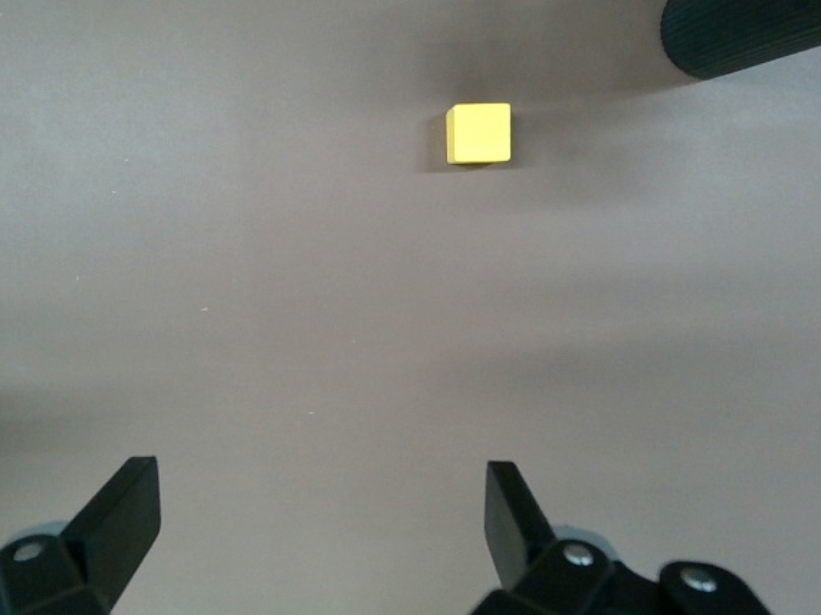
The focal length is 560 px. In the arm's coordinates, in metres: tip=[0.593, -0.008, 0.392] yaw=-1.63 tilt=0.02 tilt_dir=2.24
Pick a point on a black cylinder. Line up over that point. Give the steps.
Black cylinder: at (745, 12)
Spot straight below the gripper: (355, 281)
Offset right in the image ~ 0.289 m
Offset up in the image ~ 0.212 m
Image right, in the arm's axes = (cos(yaw), sin(yaw)) = (cos(-1.63), sin(-1.63)) = (-0.059, -0.998)
Image up, in the arm's axes = (-sin(yaw), cos(yaw)) = (0.998, -0.059)
Move = offset right * image right + offset up * image up = 0.289 * (-0.059, -0.998) + 0.212 * (0.998, -0.059) = (0.195, -0.301) m
Target = tip + move = (0.593, -0.008) + (0.195, -0.301) = (0.788, -0.309) m
Distance to move = sqrt(0.195**2 + (-0.301)**2) = 0.359 m
Lined up to begin with (within 0.02 m)? 0.359 >= 0.02, so no
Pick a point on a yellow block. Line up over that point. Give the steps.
Yellow block: at (478, 127)
Spot straight below the gripper: (355, 281)
Offset right in the image ~ 0.110 m
Offset up in the image ~ 0.142 m
Image right, in the arm's axes = (cos(yaw), sin(yaw)) = (cos(-1.63), sin(-1.63)) = (-0.059, -0.998)
Image up, in the arm's axes = (-sin(yaw), cos(yaw)) = (0.998, -0.059)
Move = offset right * image right + offset up * image up = 0.110 * (-0.059, -0.998) + 0.142 * (0.998, -0.059) = (0.135, -0.118) m
Target = tip + move = (0.593, -0.008) + (0.135, -0.118) = (0.728, -0.126) m
Distance to move = sqrt(0.135**2 + (-0.118)**2) = 0.179 m
Lined up to begin with (within 0.02 m)? 0.179 >= 0.02, so no
